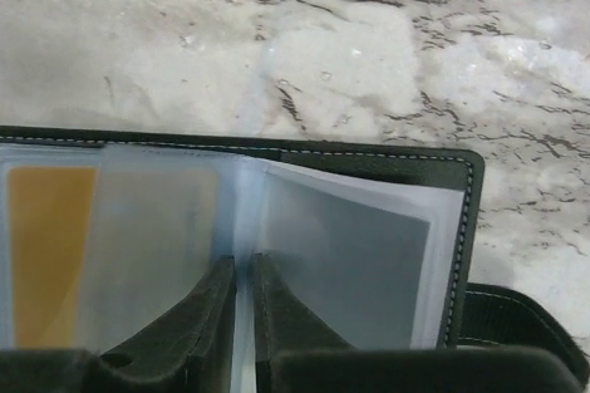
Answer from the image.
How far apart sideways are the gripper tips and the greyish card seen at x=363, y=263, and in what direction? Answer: Roughly 34 mm right for the greyish card seen at x=363, y=263.
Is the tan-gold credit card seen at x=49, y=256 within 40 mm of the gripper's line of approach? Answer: nope
